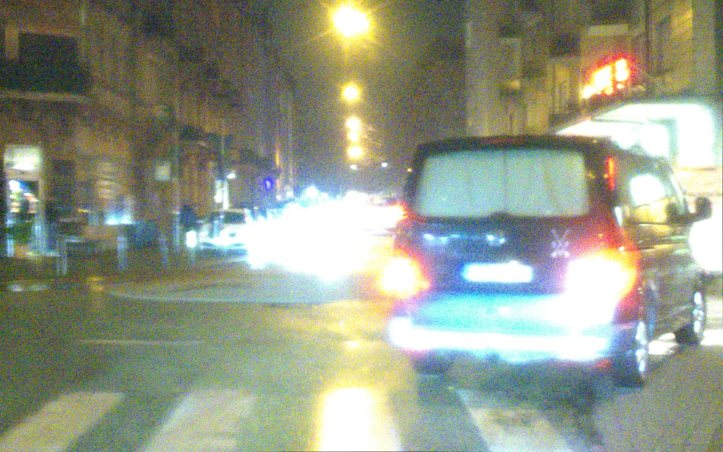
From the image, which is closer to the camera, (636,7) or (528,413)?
(528,413)

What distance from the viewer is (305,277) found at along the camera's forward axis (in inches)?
843

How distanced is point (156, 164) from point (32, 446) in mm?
42107

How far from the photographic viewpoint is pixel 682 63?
31566 mm

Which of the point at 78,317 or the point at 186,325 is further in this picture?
the point at 78,317

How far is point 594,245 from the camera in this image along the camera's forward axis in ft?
29.8

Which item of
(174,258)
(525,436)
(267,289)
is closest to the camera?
(525,436)

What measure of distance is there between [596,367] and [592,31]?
1441 inches

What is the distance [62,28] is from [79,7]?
99cm

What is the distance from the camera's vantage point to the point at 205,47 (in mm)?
59916

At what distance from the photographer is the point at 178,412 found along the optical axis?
922 cm

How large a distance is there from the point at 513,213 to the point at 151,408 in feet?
9.78

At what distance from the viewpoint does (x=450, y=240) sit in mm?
9330

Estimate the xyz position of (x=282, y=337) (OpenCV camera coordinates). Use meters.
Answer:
(-0.81, 1.22, 13.68)

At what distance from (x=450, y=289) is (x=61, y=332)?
671cm

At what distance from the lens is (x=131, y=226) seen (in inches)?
1755

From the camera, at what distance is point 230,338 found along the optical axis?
13727 mm

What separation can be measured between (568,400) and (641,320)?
0.79 meters

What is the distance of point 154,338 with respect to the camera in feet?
44.8

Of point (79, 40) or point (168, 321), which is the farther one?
point (79, 40)

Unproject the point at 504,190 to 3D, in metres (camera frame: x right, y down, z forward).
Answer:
(1.06, -0.22, 9.41)

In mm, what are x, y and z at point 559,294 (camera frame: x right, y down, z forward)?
(1429, 516, 9185)

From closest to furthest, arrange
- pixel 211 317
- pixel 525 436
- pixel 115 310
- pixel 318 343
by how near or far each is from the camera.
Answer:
pixel 525 436, pixel 318 343, pixel 211 317, pixel 115 310
